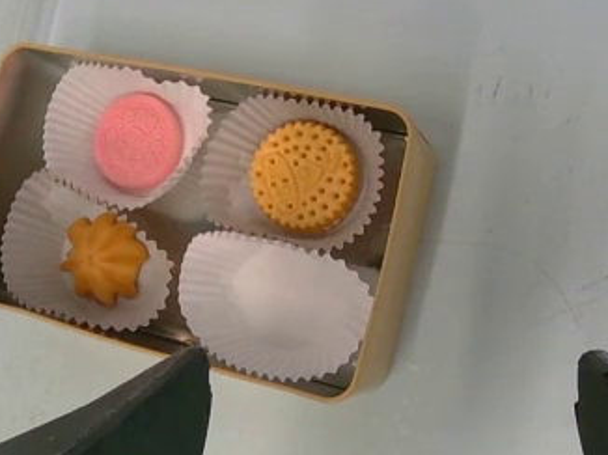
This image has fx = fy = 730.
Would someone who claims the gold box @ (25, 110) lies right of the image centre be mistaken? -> Yes
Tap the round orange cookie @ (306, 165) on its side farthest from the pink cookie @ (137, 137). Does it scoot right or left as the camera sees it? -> Left
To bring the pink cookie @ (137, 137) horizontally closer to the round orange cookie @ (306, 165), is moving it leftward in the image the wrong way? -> Yes
